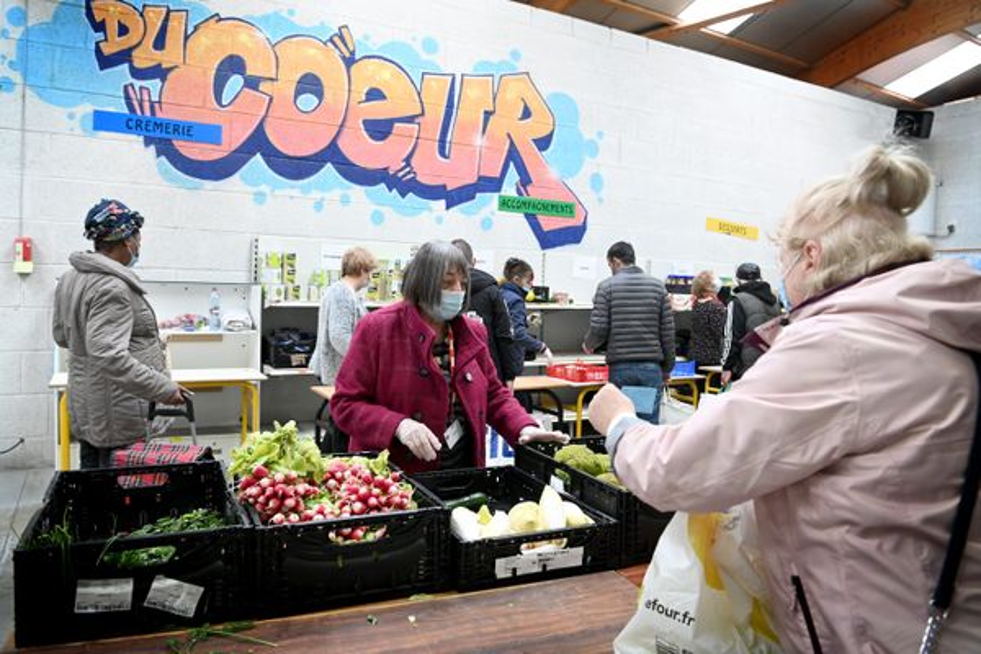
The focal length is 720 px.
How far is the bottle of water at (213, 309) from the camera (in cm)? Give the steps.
Edges: (214, 288), (214, 331)
Physical span ≈ 31.7 cm
Span in the image = 331 − 288 = 43 px
Depth = focal length × physical span ÷ span in the image = 720 × 31.7 ÷ 43 = 530.8 cm
